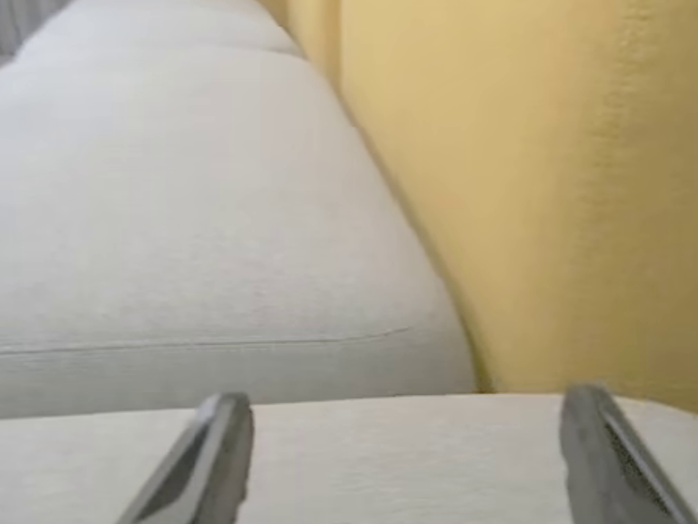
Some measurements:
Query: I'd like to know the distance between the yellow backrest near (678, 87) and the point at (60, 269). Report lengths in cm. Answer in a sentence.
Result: The distance of the yellow backrest near (678, 87) from the point at (60, 269) is about 42.0 centimetres.
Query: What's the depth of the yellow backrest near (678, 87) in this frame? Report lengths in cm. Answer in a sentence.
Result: In camera coordinates, the yellow backrest near (678, 87) has a depth of 44.5 centimetres.
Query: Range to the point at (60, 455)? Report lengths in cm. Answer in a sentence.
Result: Along the camera's viewing axis, the point at (60, 455) is 33.6 centimetres out.
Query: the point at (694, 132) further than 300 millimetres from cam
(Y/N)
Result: Y
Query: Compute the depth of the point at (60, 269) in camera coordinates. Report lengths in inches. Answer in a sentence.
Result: The distance between the lens and the point at (60, 269) is 22.0 inches.
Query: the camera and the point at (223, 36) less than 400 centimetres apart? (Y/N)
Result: Y
